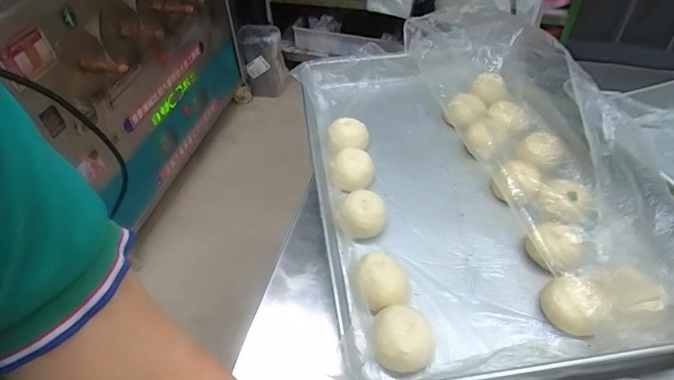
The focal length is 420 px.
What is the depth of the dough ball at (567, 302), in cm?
47.8
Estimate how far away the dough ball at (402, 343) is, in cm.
46.0
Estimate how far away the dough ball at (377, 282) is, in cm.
50.8
